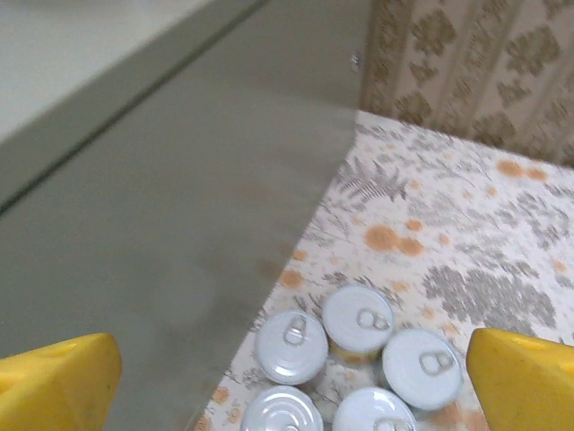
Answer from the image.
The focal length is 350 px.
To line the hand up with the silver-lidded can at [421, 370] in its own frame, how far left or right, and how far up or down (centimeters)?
Right 12.7 centimeters; down 20.5 centimeters
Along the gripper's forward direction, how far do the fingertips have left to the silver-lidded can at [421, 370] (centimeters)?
16.9 centimeters
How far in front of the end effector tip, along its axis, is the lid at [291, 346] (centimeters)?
19.5 centimeters
